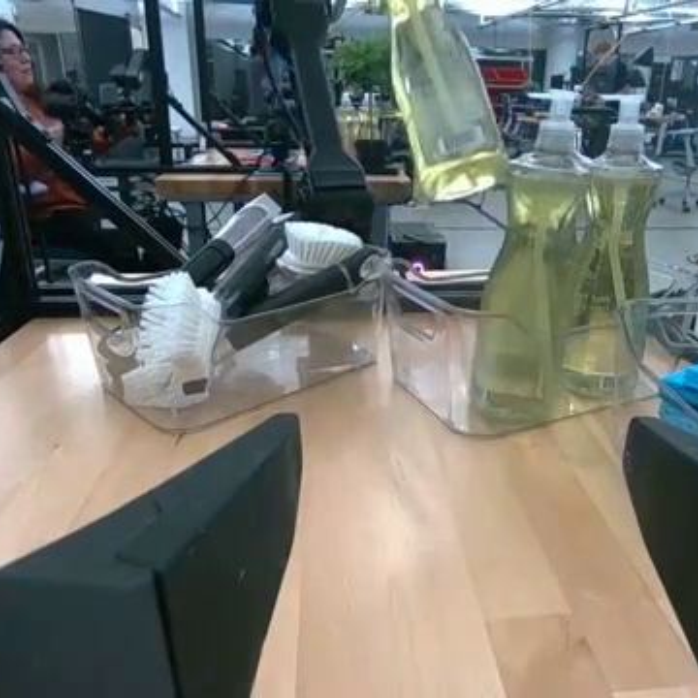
the soap bottle seen at (452, 99) depth along approach from the jaw tips (meters): 0.406
Wrist camera up/down from the tool axis toward the soap bottle seen at (452, 99): up
